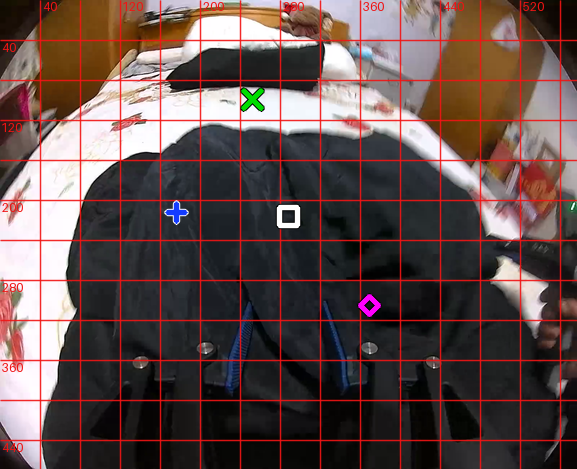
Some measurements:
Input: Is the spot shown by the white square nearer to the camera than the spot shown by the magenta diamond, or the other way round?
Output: The spot shown by the magenta diamond.
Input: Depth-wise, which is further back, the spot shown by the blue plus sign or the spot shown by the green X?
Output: The spot shown by the green X.
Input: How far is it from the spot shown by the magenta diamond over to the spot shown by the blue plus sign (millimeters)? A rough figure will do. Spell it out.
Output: One hundred twenty-eight millimetres.
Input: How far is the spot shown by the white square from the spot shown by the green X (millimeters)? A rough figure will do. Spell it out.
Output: Five hundred twenty-one millimetres.
